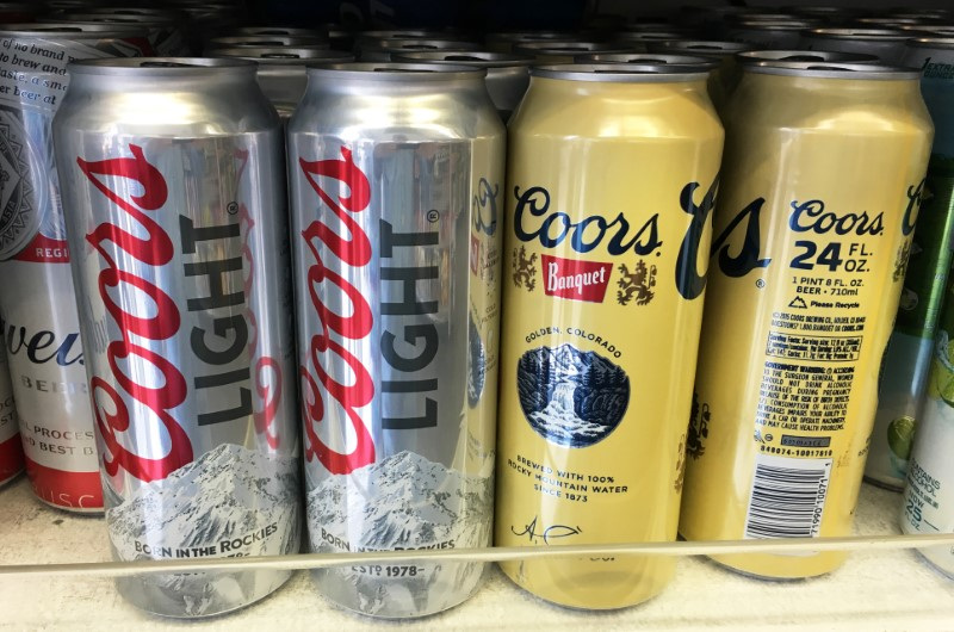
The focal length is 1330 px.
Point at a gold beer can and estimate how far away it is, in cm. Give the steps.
Location: (600, 317)
Endpoints: (581, 603), (619, 64)
Span in the image = sqrt((619 - 581)^2 + (603 - 64)^2) = 540 px
True span: about 18.7 cm
Depth = focal length * true span / span in the image = 1330 * 18.7 / 540 = 46.1 cm
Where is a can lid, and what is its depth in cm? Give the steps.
Location: (160, 67)
Endpoints: (67, 67), (255, 67)
Span in the image = 255 - 67 = 188 px
True span: about 6.0 cm
Depth = focal length * true span / span in the image = 1330 * 6.0 / 188 = 42.4 cm
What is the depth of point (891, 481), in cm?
57.0
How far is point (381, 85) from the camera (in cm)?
42.5
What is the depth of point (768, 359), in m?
0.48
